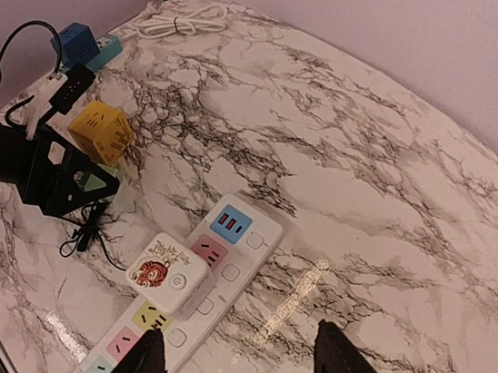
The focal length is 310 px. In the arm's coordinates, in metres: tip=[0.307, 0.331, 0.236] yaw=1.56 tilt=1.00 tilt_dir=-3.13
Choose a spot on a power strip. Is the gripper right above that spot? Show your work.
Power strip: pixel (235, 238)
Going straight down, the gripper lands at: (241, 352)
Gap right in the image ≈ -0.003 m
Gap up in the image ≈ 0.115 m
Image right, in the arm's axes = (cos(yaw), sin(yaw)) = (cos(1.56), sin(1.56)) = (0.011, 1.000)
Image up, in the arm's axes = (-sin(yaw), cos(yaw)) = (-1.000, 0.011)
Move = gap right * image right + gap up * image up = -0.003 * (0.011, 1.000) + 0.115 * (-1.000, 0.011) = (-0.115, -0.002) m
Target = tip + move = (0.307, 0.331) + (-0.115, -0.002) = (0.192, 0.329) m
Length of the move = sqrt((-0.115)^2 + (-0.002)^2) = 0.115 m
Lined up (within 0.02 m)? 0.115 >= 0.02, so no
